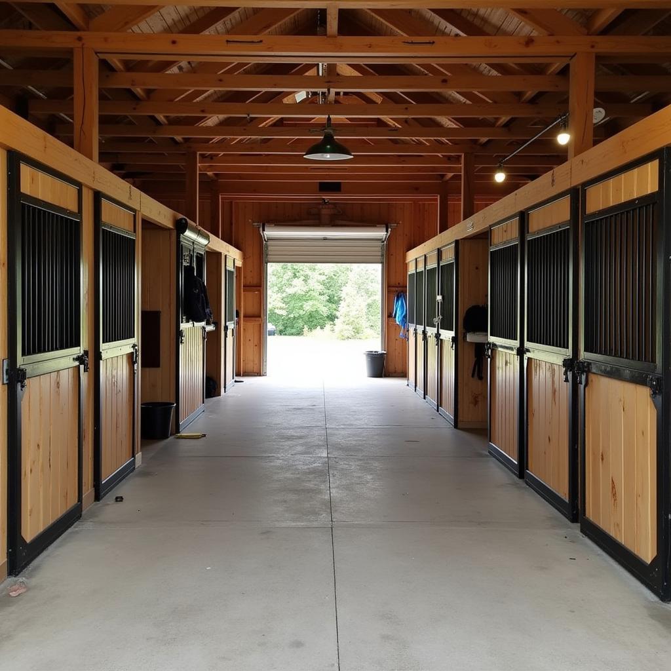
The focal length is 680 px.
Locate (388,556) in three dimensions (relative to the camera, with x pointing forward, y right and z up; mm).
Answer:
(3600, 284, -1175)

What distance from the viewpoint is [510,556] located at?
363 cm

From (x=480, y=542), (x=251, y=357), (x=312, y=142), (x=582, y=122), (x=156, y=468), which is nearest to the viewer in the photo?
(x=480, y=542)

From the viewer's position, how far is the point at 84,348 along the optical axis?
4.43 metres

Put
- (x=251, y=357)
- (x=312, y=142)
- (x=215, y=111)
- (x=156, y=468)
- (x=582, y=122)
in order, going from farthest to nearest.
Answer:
1. (x=251, y=357)
2. (x=312, y=142)
3. (x=215, y=111)
4. (x=156, y=468)
5. (x=582, y=122)

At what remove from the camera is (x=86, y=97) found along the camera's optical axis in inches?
194

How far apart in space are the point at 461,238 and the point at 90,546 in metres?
5.14

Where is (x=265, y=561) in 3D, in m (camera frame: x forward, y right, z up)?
(3.52, -0.36, -1.18)

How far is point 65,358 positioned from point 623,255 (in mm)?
3199

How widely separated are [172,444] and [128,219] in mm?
2354

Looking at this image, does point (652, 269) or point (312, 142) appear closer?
point (652, 269)

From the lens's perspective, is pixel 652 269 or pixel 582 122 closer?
pixel 652 269

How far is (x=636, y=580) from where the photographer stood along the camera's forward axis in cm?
329

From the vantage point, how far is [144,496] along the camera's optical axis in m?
4.80

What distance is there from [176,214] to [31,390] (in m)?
4.03

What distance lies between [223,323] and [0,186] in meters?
7.34

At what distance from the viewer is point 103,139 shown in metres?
9.08

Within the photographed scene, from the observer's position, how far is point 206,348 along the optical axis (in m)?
10.4

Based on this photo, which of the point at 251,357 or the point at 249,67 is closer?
the point at 249,67

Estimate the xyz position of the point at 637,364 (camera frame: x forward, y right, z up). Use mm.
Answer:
(3279, 1464, -138)

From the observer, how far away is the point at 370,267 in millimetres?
30547

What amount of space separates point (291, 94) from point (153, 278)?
370 centimetres

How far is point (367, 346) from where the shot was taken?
24188 millimetres
